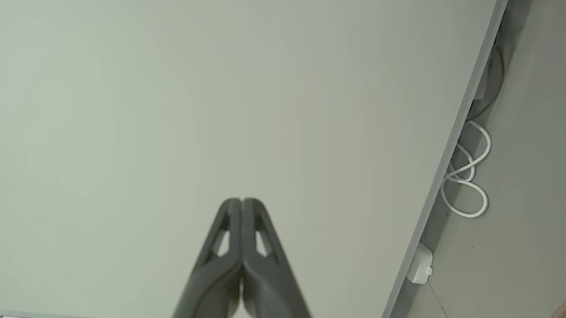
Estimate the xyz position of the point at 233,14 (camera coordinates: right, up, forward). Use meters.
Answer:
(-0.088, 0.250, 0.642)

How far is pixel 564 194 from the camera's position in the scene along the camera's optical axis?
59.7cm

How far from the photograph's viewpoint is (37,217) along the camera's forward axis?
0.75 meters

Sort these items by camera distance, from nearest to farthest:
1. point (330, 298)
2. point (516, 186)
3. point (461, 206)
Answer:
point (516, 186)
point (461, 206)
point (330, 298)

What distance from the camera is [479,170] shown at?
801mm

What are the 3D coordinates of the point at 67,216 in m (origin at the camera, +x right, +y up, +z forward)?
(-0.487, -0.128, 0.758)

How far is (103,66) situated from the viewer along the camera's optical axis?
2.116 feet

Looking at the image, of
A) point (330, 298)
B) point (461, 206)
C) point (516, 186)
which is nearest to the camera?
point (516, 186)

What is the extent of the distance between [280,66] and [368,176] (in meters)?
0.30

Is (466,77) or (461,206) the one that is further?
(461,206)

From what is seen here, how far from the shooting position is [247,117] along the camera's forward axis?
717 mm

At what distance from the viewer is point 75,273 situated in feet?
2.70

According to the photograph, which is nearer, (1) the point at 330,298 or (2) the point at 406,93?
(2) the point at 406,93

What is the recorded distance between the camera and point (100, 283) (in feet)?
2.77

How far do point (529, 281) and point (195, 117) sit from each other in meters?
0.67

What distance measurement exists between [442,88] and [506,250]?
32.8 cm

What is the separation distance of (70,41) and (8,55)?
0.12 meters

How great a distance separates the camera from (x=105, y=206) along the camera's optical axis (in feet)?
2.49

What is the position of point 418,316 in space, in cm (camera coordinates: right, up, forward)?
(35.6, -41.7, 95.6)

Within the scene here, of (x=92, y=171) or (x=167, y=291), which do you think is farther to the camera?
(x=167, y=291)

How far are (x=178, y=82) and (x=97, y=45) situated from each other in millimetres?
155

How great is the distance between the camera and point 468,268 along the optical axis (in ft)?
2.60

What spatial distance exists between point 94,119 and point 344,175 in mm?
525
